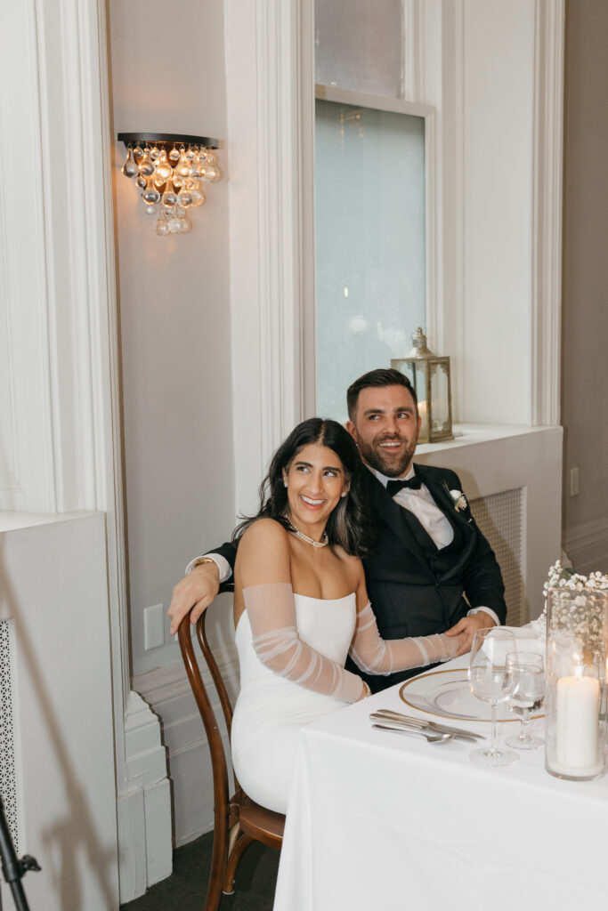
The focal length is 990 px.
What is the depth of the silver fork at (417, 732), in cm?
152.7
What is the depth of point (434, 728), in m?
1.562
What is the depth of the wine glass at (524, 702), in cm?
147.7
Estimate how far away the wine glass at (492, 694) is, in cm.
147.0
